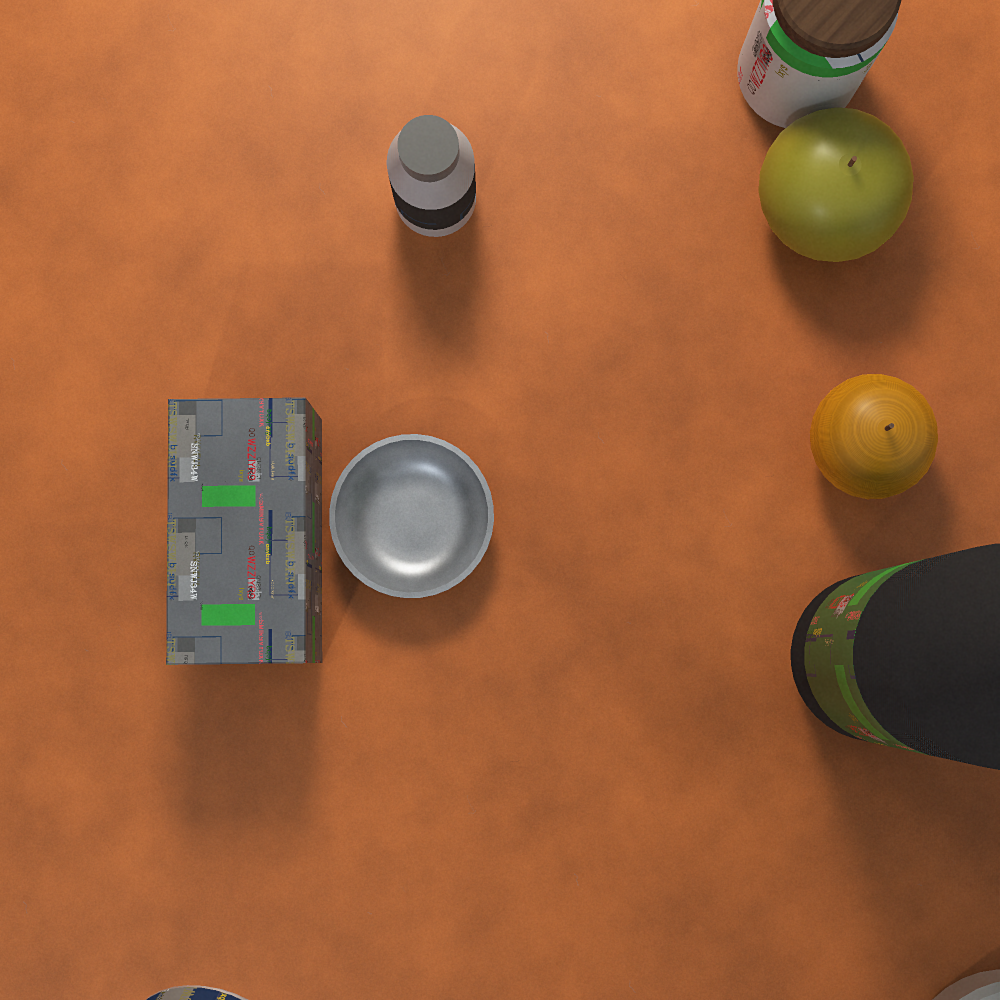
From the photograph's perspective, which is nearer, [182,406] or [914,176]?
[182,406]

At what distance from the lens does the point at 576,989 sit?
85.7 centimetres

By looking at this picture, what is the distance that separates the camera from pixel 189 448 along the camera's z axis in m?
0.807

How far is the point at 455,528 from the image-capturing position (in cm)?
87.6

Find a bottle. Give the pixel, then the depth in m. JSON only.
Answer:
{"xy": [432, 176], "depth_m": 0.809}

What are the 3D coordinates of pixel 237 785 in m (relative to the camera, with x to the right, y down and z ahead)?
(-0.138, 0.150, 0.867)

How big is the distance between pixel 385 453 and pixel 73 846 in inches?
10.32

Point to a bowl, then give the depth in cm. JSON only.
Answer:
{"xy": [411, 516], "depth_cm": 87.6}

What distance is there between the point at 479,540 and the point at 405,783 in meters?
0.133

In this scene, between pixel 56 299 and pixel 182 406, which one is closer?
pixel 182 406

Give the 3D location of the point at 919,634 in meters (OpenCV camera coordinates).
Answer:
(0.160, 0.051, 0.632)

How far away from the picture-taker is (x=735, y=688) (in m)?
0.872

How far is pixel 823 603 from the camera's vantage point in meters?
0.831

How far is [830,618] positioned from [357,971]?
1.005 feet

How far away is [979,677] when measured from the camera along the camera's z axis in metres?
0.603

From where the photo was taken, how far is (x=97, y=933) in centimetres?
85.9

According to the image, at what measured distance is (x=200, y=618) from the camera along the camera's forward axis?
799mm

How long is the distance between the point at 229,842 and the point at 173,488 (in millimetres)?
195
